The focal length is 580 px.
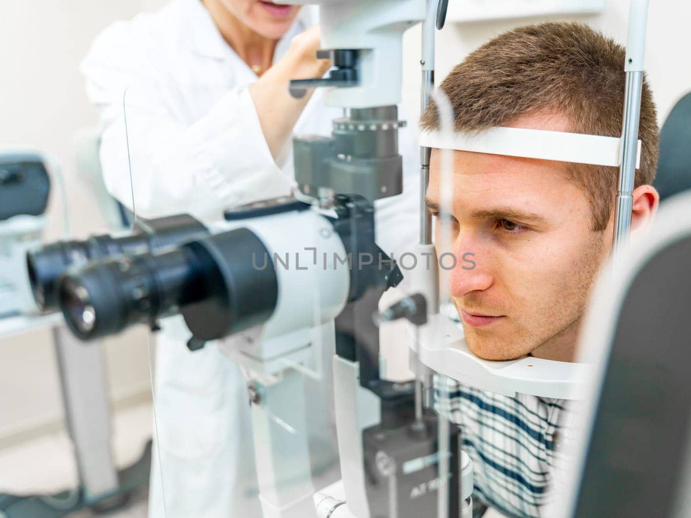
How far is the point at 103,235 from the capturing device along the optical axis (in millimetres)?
475

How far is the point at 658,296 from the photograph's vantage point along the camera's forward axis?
25 cm

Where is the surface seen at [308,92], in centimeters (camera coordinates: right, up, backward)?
(-3, 15, -53)

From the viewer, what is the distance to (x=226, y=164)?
1.82ft

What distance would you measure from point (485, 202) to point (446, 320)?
0.78ft

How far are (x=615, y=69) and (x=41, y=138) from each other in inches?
88.2

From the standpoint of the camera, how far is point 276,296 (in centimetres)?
44

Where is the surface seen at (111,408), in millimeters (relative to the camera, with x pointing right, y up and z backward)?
(-831, -531, -2105)

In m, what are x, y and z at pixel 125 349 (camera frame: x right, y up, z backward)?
(-0.58, -0.24, -1.57)

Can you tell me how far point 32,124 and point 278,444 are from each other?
224 centimetres

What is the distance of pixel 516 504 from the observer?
1.00 meters

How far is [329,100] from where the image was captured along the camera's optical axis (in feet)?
1.67

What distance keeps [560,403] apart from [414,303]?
0.43m

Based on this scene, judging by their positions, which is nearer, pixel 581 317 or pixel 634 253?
pixel 634 253

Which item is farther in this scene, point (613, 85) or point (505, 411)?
point (505, 411)

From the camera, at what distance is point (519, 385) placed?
2.16 feet

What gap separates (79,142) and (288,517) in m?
0.93

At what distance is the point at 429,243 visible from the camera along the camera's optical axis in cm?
51

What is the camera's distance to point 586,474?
290mm

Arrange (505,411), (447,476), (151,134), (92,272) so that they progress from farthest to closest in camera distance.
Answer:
1. (505,411)
2. (151,134)
3. (447,476)
4. (92,272)

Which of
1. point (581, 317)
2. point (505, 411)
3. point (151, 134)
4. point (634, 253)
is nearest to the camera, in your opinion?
point (634, 253)

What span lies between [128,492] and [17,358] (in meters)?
0.88

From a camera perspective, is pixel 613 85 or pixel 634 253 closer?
pixel 634 253
